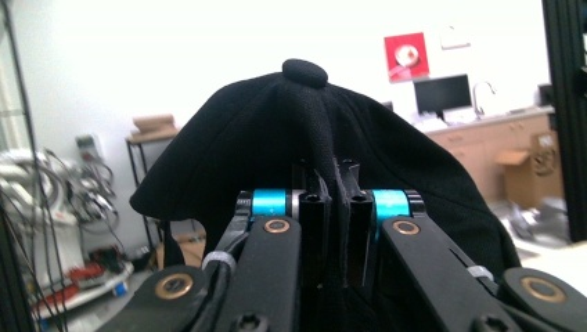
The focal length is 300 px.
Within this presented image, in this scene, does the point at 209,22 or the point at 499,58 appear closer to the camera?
the point at 209,22

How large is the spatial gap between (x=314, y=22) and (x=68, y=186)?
282.9 centimetres

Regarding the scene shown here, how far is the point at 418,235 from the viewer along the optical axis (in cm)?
6.9

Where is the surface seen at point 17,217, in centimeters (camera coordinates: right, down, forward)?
(-184.2, 34.8, 199.0)

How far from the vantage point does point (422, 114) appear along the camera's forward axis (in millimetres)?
3211

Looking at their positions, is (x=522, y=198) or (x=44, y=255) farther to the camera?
(x=522, y=198)

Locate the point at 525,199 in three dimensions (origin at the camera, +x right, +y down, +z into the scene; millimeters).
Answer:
(2028, 299, 2610)

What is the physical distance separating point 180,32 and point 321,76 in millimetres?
3393

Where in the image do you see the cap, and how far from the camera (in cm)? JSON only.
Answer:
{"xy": [326, 139], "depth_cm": 9.8}

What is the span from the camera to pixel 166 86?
3035 mm

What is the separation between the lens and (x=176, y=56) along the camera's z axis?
3.030 meters

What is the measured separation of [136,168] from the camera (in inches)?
118.63

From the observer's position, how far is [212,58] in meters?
3.082

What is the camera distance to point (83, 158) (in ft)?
9.667

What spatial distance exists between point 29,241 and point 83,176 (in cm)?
67.8

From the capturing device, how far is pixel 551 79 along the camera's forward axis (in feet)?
3.942

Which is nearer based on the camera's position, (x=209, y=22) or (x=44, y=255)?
(x=44, y=255)

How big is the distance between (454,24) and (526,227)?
94.87 inches
